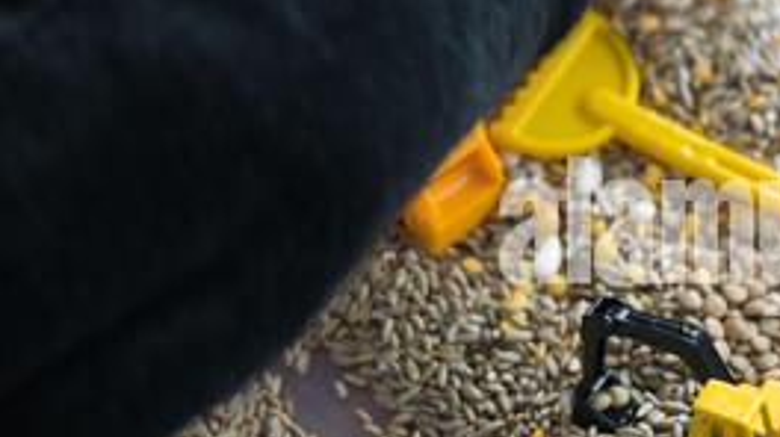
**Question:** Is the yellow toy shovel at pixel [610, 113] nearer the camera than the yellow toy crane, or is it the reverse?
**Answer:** Of the yellow toy shovel at pixel [610, 113] and the yellow toy crane, nearest the camera position is the yellow toy crane.

